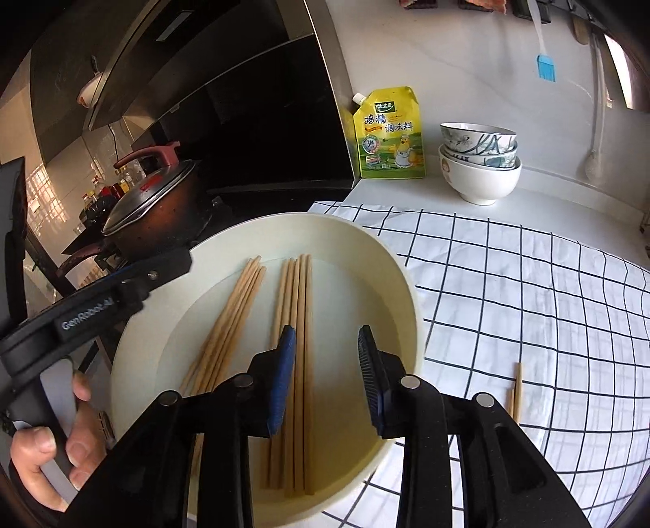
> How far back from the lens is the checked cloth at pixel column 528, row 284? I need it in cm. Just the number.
21.1
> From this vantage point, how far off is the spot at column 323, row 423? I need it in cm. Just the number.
16.2
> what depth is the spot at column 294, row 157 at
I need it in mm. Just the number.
451
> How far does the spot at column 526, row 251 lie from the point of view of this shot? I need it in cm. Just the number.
23.1
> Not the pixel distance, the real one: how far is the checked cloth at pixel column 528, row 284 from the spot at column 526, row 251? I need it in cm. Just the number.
4.8
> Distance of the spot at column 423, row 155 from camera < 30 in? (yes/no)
Yes
